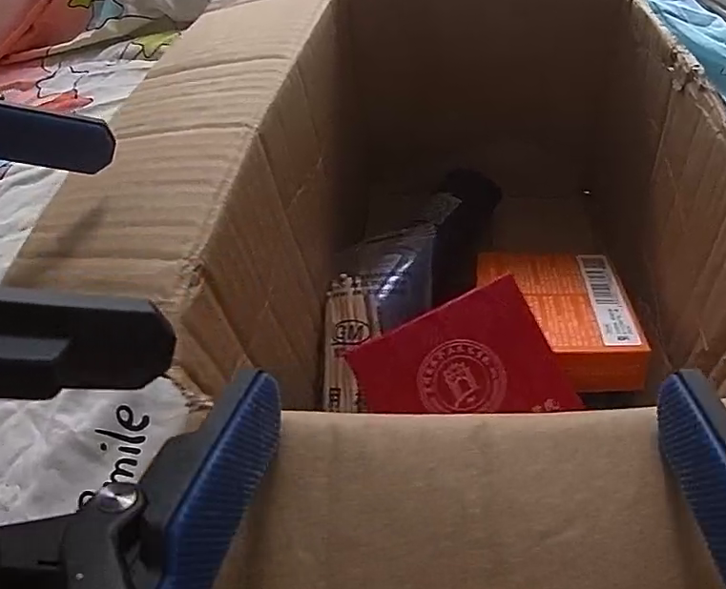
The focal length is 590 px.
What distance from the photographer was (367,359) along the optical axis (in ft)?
0.700

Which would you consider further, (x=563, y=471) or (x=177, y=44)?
(x=177, y=44)

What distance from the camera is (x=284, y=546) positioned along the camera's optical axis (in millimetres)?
114

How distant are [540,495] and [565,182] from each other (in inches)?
11.42

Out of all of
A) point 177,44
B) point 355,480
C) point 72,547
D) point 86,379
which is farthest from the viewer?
point 177,44

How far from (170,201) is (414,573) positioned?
0.133 m

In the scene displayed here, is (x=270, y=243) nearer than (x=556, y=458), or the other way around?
(x=556, y=458)

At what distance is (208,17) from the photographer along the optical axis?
11.12 inches

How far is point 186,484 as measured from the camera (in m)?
0.083

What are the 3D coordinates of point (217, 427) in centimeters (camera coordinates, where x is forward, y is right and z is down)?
(9.9, -2.6, 2.3)

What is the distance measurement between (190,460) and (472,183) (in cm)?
28.1

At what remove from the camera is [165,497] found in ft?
0.265

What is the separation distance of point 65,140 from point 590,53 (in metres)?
0.268

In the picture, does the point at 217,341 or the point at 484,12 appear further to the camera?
the point at 484,12

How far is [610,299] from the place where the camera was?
26.6 cm

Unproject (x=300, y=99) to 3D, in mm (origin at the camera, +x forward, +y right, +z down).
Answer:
(238, -28, -81)

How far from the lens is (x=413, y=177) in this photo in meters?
0.374

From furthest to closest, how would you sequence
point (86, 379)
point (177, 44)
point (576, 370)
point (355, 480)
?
point (177, 44)
point (576, 370)
point (355, 480)
point (86, 379)

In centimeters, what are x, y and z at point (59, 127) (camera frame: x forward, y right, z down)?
(16.8, -10.1, -5.0)

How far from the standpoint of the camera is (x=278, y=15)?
261 mm

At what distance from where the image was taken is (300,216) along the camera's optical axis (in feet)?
0.808

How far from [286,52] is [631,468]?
0.677 feet

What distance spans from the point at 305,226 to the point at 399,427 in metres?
0.144
